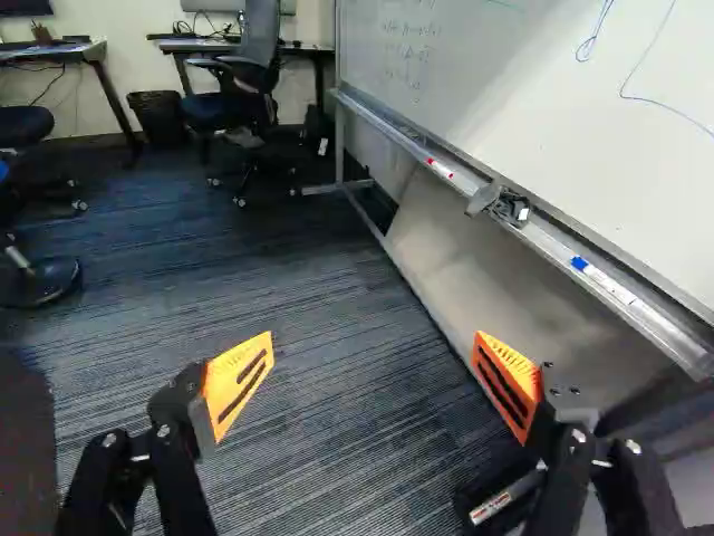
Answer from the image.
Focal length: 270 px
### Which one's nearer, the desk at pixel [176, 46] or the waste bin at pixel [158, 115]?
Looks like the desk.

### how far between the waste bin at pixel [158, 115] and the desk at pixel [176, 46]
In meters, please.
I get 0.665 meters.

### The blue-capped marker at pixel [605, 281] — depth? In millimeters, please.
Approximately 492 millimeters.

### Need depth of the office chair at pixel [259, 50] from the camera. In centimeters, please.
145.8 centimeters or so.

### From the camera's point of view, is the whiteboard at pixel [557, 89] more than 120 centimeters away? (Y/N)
N.

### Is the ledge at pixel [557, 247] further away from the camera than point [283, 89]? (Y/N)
N.

